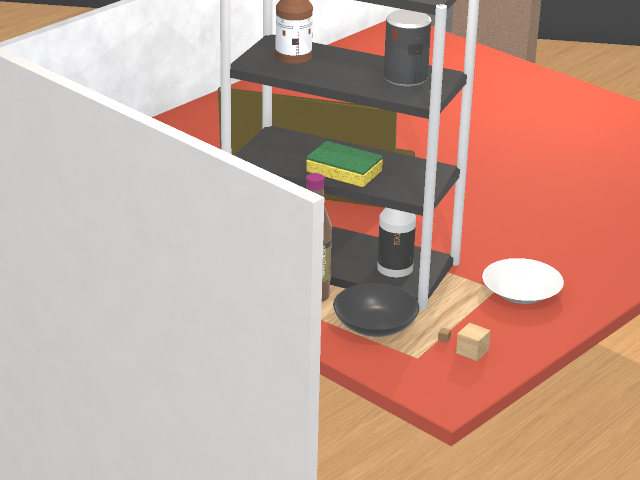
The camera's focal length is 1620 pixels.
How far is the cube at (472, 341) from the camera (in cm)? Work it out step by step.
Actual span ~ 5.3 cm
Endpoints: (467, 356), (478, 326)
Span in pixels = sqrt((478 - 467)**2 + (356 - 326)**2) = 32 px
Depth = focal length * actual span / span in pixels = 1620 * 5.3 / 32 = 268.3 cm
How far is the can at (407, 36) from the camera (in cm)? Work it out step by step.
Actual span ~ 12.3 cm
Endpoints: (405, 85), (409, 10)
Span in pixels = sqrt((409 - 405)**2 + (85 - 10)**2) = 75 px
Depth = focal length * actual span / span in pixels = 1620 * 12.3 / 75 = 265.7 cm
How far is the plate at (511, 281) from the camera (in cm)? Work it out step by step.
Actual span ~ 13.9 cm
Endpoints: (483, 281), (562, 281)
Span in pixels = 562 - 483 = 79 px
Depth = focal length * actual span / span in pixels = 1620 * 13.9 / 79 = 285.0 cm
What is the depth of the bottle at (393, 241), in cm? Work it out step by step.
Actual span ~ 6.3 cm
Endpoints: (378, 241), (414, 243)
Span in pixels = sqrt((414 - 378)**2 + (243 - 241)**2) = 36 px
Depth = focal length * actual span / span in pixels = 1620 * 6.3 / 36 = 283.5 cm
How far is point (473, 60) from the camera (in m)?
2.715
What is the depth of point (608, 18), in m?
5.433
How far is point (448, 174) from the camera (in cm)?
279.8
